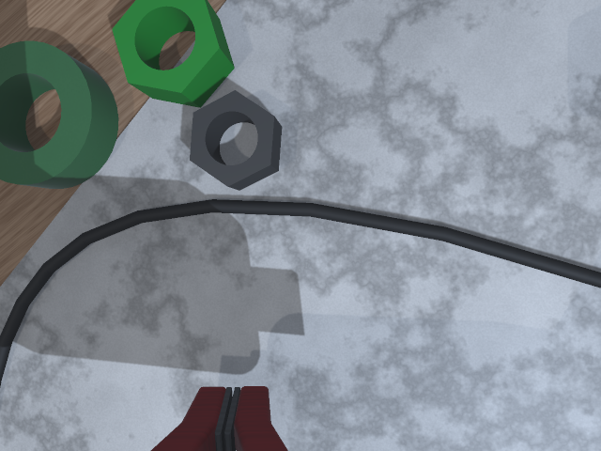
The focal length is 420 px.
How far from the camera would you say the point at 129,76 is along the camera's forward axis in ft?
0.536

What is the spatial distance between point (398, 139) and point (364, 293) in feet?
0.208

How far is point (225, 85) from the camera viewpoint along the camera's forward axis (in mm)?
179

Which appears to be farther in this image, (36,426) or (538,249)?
(36,426)

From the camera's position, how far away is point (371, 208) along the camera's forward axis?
17.1cm

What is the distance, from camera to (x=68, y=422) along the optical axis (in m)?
0.188

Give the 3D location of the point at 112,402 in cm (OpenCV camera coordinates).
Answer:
(-8.2, 7.7, 18.5)

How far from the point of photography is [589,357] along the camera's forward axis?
16.0 centimetres

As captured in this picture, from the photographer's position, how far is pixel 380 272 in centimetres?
17.0

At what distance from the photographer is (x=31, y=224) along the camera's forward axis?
0.193 m

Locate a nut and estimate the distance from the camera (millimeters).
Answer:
[217,126], 170 millimeters

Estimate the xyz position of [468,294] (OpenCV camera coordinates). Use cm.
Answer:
(6.6, 2.7, 16.6)

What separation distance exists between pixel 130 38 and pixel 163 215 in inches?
2.75

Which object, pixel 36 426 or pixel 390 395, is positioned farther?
pixel 36 426

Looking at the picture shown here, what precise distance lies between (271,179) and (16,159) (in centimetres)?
10.3

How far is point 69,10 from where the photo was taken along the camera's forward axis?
0.191m

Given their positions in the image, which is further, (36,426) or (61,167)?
(36,426)

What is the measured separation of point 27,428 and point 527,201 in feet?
0.770
